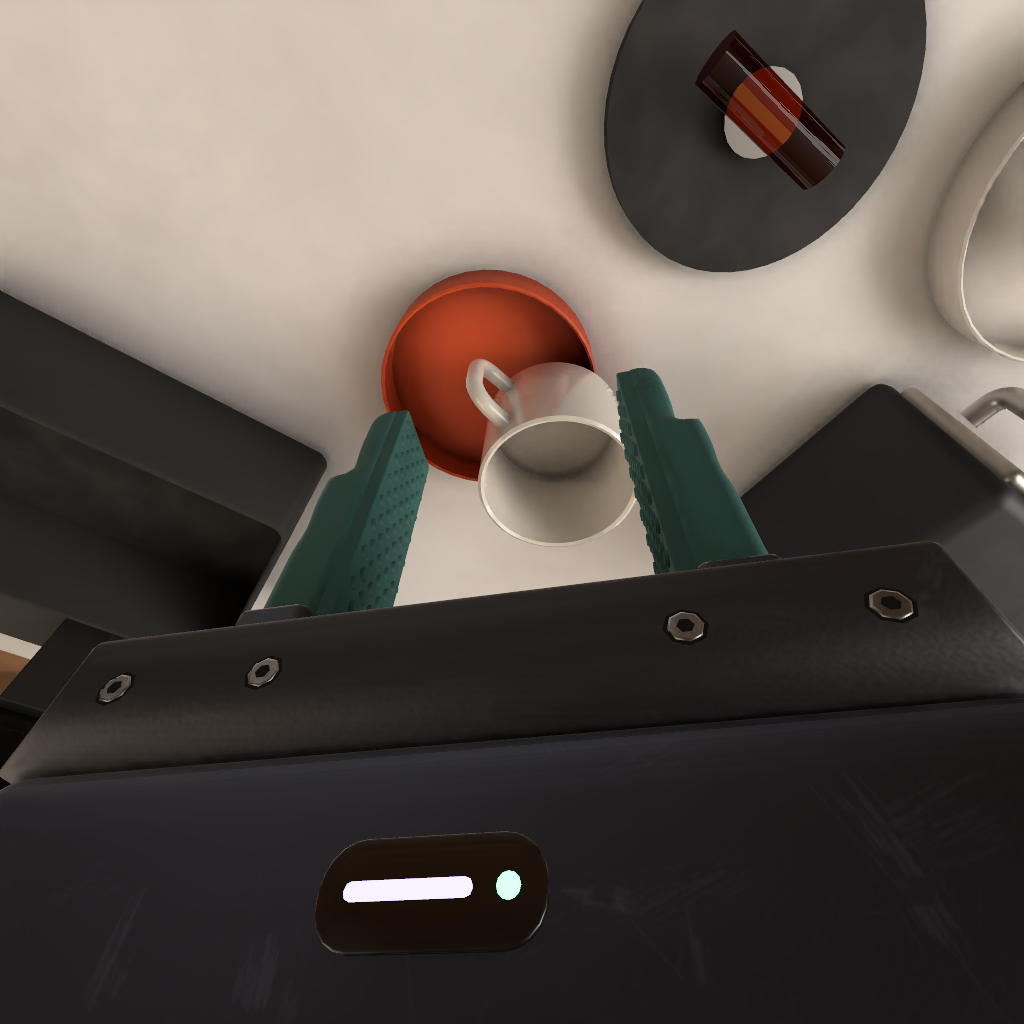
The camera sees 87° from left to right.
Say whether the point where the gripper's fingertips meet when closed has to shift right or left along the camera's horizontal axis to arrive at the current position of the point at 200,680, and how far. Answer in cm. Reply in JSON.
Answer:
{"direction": "left", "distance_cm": 4.0}

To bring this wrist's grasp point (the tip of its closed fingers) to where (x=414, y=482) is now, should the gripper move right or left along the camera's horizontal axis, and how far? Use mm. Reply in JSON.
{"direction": "left", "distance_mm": 27}

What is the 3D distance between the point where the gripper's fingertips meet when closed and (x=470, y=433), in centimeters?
33.7

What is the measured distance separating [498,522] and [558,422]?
10.2 centimetres

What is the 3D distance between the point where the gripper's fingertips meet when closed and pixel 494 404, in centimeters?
20.1

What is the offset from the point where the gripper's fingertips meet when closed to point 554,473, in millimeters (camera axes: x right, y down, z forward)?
(35, -8, 313)

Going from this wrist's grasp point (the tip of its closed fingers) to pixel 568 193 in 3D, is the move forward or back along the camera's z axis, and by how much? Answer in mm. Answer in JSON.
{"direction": "forward", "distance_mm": 218}

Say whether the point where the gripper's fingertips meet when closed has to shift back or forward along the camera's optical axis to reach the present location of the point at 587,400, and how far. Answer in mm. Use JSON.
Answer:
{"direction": "forward", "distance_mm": 208}

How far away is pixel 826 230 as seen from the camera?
0.362 m

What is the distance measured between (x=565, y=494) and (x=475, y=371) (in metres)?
0.137

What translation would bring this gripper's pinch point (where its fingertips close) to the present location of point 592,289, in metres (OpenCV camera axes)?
(0.059, -0.143, 0.256)

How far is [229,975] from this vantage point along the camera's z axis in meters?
0.042

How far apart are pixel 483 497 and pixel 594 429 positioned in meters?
0.120

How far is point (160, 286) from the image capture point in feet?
1.355

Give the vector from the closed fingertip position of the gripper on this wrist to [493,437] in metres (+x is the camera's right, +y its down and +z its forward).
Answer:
(-0.014, -0.025, 0.208)

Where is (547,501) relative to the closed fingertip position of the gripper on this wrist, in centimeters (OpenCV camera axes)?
(2.8, 1.6, 28.8)

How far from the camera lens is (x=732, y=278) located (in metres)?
0.400

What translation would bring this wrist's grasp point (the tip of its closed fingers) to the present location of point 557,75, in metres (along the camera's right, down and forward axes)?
(0.026, -0.241, 0.179)

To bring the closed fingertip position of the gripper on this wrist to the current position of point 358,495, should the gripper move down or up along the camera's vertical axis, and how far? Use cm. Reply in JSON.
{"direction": "down", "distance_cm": 2.1}

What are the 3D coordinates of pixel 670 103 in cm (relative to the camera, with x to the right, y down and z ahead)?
(9.4, -24.3, 32.2)
